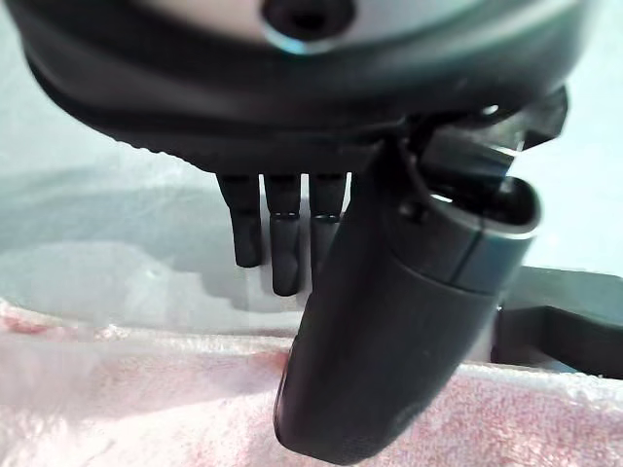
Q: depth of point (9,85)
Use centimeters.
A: Approximately 22.4 centimeters.
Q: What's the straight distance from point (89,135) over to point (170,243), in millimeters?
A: Approximately 101 millimeters.
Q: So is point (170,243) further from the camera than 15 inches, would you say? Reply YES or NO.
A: NO.
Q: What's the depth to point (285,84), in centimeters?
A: Approximately 4.4 centimeters.
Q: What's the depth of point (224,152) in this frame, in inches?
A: Approximately 2.5 inches.
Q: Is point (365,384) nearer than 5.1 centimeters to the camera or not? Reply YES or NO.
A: NO.
